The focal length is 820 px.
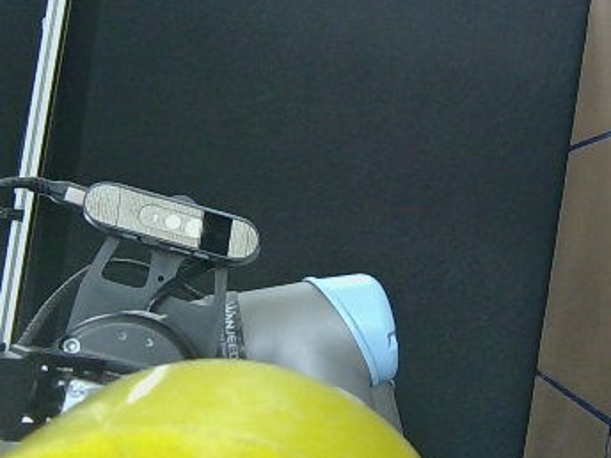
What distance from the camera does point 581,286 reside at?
124.0 cm

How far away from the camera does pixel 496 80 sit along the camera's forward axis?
146.0 cm

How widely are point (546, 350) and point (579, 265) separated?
0.196 meters

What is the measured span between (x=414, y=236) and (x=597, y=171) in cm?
35.3

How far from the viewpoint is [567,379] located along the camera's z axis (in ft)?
4.060

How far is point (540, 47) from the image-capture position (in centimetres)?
145.4

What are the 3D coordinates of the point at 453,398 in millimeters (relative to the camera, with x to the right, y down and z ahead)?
(264, 302, 1446)

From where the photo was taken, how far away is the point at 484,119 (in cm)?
146.0

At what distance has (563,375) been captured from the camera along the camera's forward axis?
1.250 metres

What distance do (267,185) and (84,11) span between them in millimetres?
452

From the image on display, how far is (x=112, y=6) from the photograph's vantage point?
59.31 inches

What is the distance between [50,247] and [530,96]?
0.892 metres

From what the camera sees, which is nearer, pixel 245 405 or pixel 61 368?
pixel 245 405

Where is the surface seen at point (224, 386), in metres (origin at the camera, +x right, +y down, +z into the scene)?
(-0.012, 0.024, 0.128)

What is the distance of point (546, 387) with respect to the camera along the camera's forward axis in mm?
1341

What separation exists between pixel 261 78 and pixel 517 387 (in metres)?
0.718

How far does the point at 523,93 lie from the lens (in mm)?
1454

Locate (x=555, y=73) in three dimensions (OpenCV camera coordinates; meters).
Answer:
(0.450, -0.281, 1.450)

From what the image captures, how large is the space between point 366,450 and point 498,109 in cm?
140.3

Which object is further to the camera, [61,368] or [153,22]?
[153,22]

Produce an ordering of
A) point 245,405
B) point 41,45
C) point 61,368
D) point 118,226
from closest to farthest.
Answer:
point 245,405, point 61,368, point 118,226, point 41,45

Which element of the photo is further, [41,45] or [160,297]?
[41,45]

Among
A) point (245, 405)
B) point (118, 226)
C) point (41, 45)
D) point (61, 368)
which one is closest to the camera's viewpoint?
point (245, 405)
